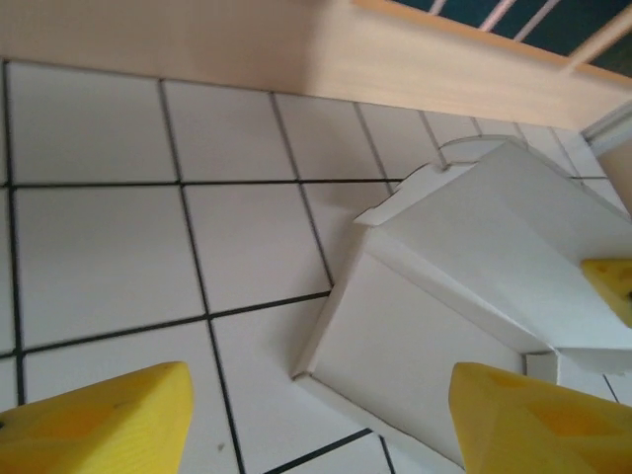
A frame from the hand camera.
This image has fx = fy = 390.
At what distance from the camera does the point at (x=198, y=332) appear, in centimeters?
Estimated at 24.7 cm.
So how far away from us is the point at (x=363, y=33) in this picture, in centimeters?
Maybe 33.4 cm.
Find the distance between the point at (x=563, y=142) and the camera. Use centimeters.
Maybe 62.8 cm.
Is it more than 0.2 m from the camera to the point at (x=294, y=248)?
yes
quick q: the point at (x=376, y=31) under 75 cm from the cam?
yes
